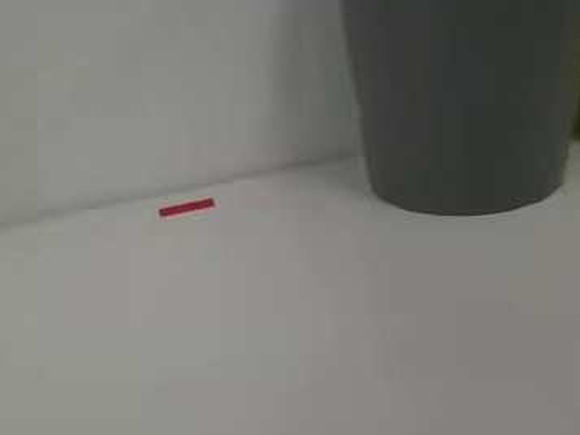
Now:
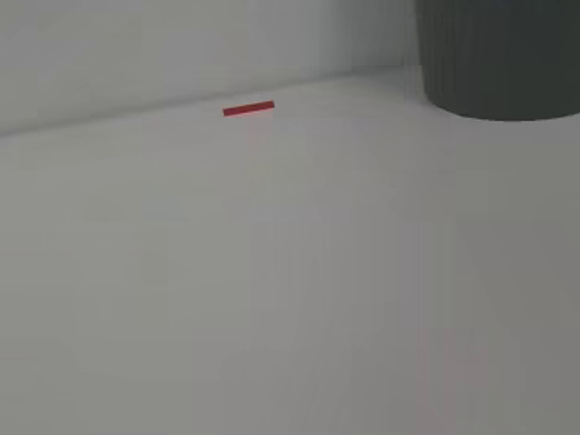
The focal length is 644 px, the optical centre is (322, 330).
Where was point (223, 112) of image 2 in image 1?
[159, 210]
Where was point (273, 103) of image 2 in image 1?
[213, 201]
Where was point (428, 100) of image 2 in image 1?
[373, 192]
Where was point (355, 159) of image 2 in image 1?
[299, 260]
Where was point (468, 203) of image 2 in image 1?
[422, 308]
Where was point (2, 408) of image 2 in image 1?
out of view
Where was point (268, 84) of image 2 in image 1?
[206, 179]
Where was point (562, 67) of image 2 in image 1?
[509, 161]
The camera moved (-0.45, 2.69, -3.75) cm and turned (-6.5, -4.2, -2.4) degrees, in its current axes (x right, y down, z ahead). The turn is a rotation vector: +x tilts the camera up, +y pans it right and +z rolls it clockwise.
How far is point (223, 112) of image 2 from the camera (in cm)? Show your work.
Match in image 1: (159, 210)
Lens distortion: small
Corrected for the turn = (159, 210) rotated by (6.5, 4.2, 2.4) degrees = (211, 129)
Parallax in y = 129 - 112 = 17 px
Pixels from centre = 129 - 330 = -201 px
Depth = (focal length * move down - pixels from centre * move ahead) / parallax = (644 * 2.69 - (-201) * (-3.75)) / 17 = (1732.36 - 753.75) / 17 = 978.61 / 17 = 57.6 cm
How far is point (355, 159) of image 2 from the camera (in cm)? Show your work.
Match in image 1: (299, 260)
Lens distortion: small
Corrected for the turn = (299, 260) rotated by (6.5, 4.2, 2.4) degrees = (351, 185)
Parallax in y = 185 - 159 = 26 px
Pixels from centre = 185 - 330 = -145 px
Depth = (focal length * move down - pixels from centre * move ahead) / parallax = (644 * 2.69 - (-145) * (-3.75)) / 26 = (1732.36 - 543.75) / 26 = 1188.61 / 26 = 45.7 cm
